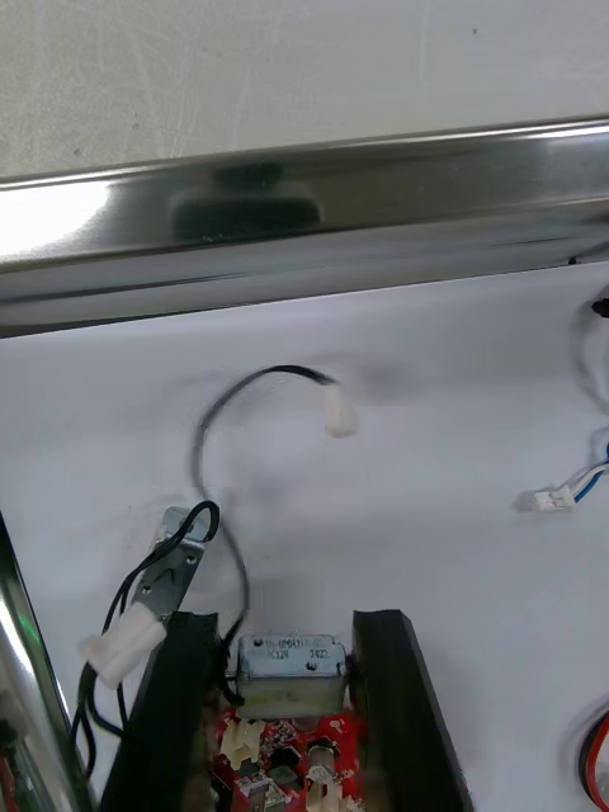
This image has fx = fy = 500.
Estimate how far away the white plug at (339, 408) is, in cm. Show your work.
True size ≈ 1.2 cm
Edge pixels: (339, 384), (341, 436)
Size in the image = sqrt((341 - 339)^2 + (436 - 384)^2) = 52 px
Depth = focal length * true size / size in the image = 500 * 1.2 / 52 = 11.5 cm
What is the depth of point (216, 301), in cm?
9.7
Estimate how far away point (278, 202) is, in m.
0.069
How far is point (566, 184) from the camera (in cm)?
7.1
